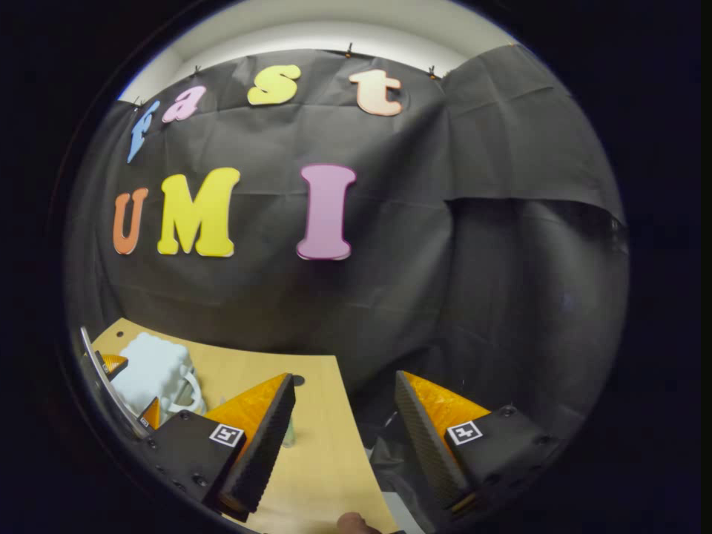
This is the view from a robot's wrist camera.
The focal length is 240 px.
- How far would I have to move to get from point (518, 255) to point (313, 209) in a straight line (cm)?
- around 60.8 centimetres
- How far would I have to move to get from point (292, 136) to point (323, 386) in a straight line (cm)?
- around 90.0 centimetres
- How far would I have to move to get from point (311, 228) to point (284, 160) in a straight line (cm)?
- around 26.8 centimetres
- Which of the two, point (323, 386) or point (518, 255), is further from the camera?
- point (323, 386)
- What's the distance from my viewpoint to point (284, 160) (cm)?
- around 67.4 centimetres
- Please verify whether the lens is less than 29 centimetres from point (486, 368).
- no
